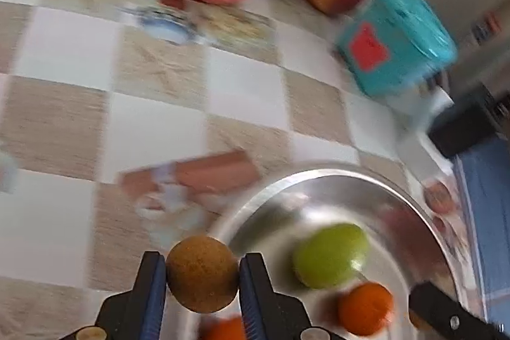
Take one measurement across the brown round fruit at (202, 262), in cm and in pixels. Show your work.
True size ~ 2.6 cm
Endpoints: (202, 235), (202, 313)
Size in pixels = 313 - 235 = 78 px
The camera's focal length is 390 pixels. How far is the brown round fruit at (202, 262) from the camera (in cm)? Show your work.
Distance from the camera = focal length * true size / size in pixels = 390 * 2.6 / 78 = 13.0 cm
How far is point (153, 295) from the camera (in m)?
0.102
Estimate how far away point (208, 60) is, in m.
0.280
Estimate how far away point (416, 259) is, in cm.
25.9
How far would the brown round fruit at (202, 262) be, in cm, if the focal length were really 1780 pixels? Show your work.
Distance from the camera = focal length * true size / size in pixels = 1780 * 2.6 / 78 = 59.3 cm
